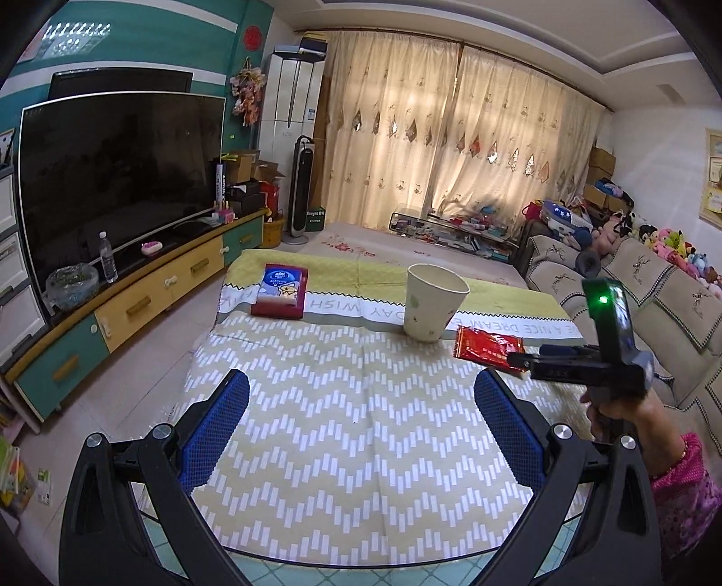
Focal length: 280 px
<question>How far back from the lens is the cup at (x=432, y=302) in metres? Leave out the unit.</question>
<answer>0.313</answer>
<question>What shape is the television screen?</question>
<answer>Rectangular</answer>
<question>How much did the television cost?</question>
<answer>The photo can't show what the television cost.</answer>
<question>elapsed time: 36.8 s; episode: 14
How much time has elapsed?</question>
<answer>The elapsed time is 36.8 s.</answer>
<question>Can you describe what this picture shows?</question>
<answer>A living room with a cloth-covered table holding a few items, a large TV on one side, a sofa with stuffed toys on the other, and a hand holding a dark device.</answer>
